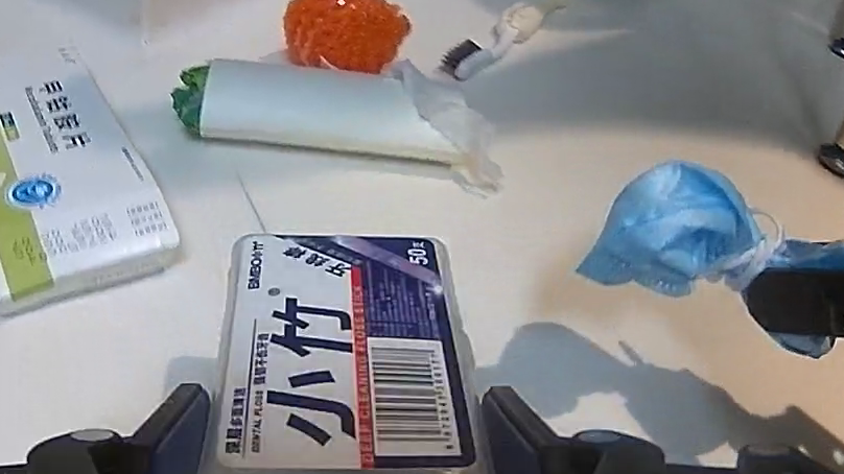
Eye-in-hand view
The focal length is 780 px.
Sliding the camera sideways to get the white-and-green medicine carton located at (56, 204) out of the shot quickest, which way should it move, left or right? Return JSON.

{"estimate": "right"}

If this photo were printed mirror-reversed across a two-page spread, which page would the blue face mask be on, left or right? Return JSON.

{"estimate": "left"}

